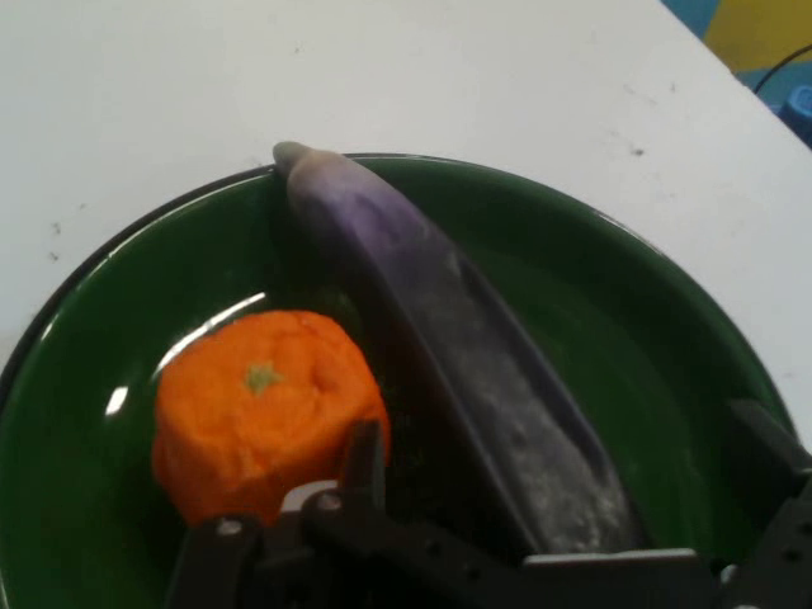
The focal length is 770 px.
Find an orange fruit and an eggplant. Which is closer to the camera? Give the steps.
Orange fruit: at (268, 425), depth ≈ 18.4 cm
Eggplant: at (444, 344), depth ≈ 20.5 cm
Compare the depths: 18.4 < 20.5
Closer: orange fruit
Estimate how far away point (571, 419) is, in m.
0.20
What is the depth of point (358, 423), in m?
0.19
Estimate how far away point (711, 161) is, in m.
0.35
